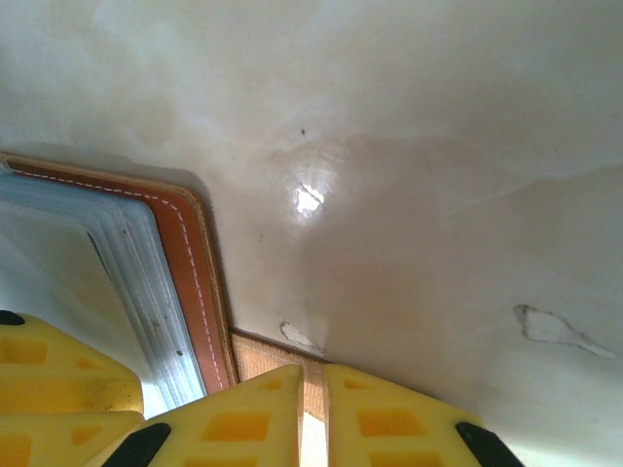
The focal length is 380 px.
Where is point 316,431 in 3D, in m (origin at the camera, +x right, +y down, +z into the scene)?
(0.001, 0.056, 0.111)

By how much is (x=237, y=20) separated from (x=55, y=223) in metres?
0.057

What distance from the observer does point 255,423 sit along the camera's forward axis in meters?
0.071

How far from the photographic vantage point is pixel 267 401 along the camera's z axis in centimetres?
7.1

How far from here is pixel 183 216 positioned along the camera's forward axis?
7.8 cm

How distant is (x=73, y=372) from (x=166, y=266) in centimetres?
3.6

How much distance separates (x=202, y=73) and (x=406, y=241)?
1.77 inches

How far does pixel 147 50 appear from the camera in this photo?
66 mm

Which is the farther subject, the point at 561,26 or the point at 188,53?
the point at 188,53

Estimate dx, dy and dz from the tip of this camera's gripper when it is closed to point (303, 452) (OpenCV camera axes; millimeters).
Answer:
(-3, 33, 28)

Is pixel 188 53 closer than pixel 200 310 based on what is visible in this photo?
Yes

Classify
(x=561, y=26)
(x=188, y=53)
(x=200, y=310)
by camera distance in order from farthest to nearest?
(x=200, y=310) → (x=188, y=53) → (x=561, y=26)

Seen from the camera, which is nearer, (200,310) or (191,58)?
(191,58)

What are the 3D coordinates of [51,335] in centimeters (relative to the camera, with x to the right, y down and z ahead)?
(-6.8, 2.5, 9.9)

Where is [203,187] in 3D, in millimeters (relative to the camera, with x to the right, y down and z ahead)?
(-22, -10, 78)

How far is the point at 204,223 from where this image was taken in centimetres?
8.1

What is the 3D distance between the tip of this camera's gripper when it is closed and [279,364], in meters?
0.011

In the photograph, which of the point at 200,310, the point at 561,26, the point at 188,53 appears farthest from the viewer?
the point at 200,310

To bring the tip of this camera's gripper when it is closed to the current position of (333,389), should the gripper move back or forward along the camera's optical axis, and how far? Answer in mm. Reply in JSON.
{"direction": "back", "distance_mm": 18}

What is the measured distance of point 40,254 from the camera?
9.1 cm

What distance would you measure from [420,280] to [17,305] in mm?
120

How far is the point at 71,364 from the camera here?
0.305 feet

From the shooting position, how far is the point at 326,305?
82mm

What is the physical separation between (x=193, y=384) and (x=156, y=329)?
24 mm

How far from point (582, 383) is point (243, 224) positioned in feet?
0.228

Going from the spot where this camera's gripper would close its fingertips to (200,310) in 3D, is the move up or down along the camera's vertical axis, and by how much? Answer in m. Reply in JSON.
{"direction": "up", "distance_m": 0.018}

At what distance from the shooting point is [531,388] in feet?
0.237
